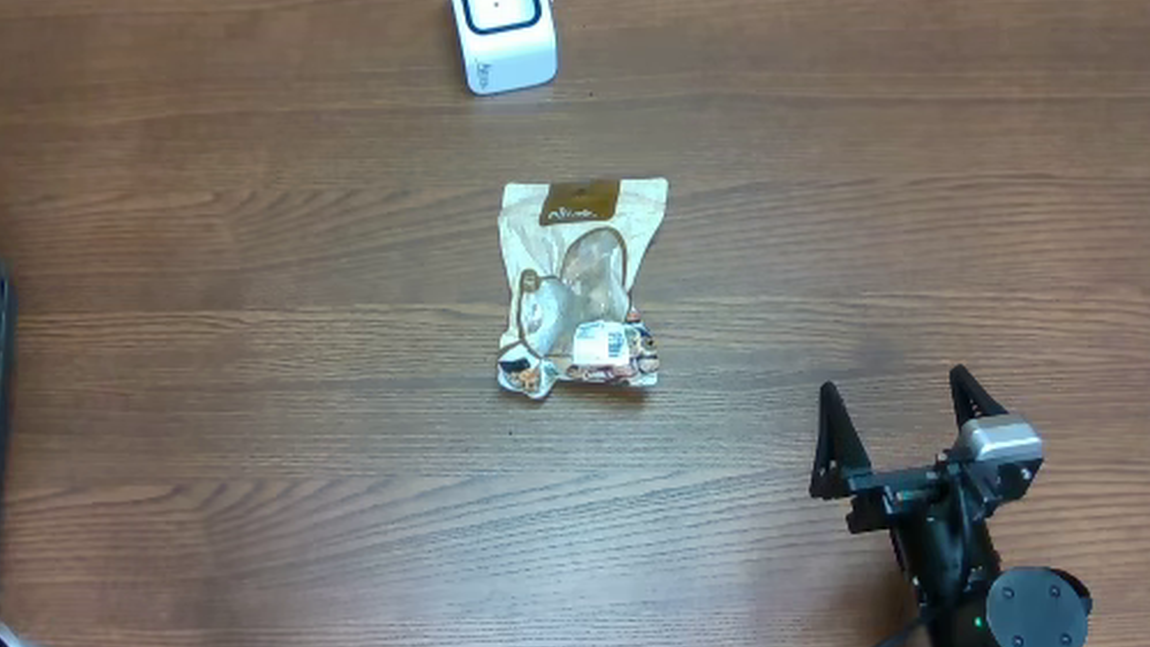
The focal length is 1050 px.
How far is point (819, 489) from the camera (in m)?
0.725
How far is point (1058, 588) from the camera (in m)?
0.595
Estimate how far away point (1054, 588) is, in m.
0.595
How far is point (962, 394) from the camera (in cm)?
75.2
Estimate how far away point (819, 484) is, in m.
0.729
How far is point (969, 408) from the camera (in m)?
0.752
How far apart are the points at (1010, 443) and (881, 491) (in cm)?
10.0
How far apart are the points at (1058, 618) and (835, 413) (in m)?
0.190
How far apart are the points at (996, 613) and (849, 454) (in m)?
0.140
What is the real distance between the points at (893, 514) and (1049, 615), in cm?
12.2
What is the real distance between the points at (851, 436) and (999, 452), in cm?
10.6
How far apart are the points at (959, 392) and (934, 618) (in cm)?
16.8
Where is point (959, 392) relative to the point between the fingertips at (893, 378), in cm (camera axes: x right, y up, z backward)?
4.9, -1.0, -0.4
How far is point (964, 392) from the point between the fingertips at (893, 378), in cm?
5.3
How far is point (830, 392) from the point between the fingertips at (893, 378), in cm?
5.3
